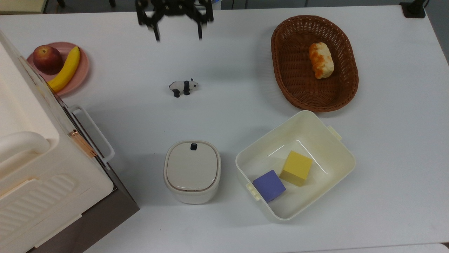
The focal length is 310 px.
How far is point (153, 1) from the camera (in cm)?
58.4
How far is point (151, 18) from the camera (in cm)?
63.1
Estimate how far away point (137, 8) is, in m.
0.59
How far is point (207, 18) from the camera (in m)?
0.62
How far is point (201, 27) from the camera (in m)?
0.65
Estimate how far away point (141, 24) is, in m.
0.62
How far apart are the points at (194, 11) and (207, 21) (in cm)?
3.2
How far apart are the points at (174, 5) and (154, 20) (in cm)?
5.4
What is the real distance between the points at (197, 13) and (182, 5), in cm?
5.5
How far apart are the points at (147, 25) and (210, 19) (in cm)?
12.8
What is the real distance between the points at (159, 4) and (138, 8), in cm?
4.0
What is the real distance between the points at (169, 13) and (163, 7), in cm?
2.3
